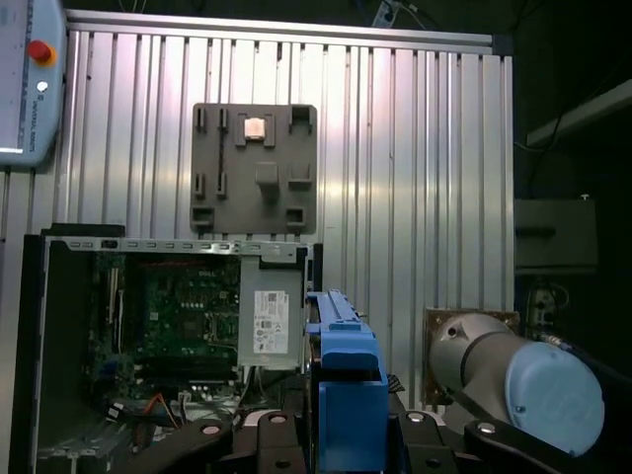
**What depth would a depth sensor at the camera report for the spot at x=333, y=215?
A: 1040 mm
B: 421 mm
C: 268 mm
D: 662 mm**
D

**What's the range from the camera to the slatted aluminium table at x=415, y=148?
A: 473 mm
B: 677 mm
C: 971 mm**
B

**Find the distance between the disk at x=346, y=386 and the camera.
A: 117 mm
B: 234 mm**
A

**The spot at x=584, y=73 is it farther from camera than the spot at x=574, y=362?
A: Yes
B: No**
A

